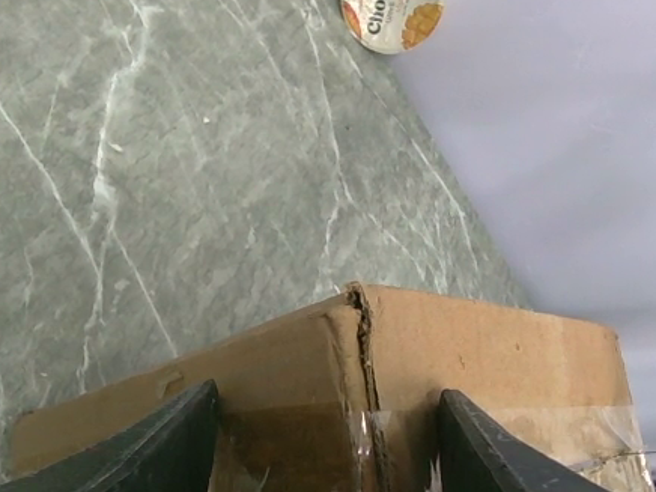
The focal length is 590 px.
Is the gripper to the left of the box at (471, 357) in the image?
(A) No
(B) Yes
(B)

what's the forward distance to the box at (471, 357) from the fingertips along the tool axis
1.4 cm.

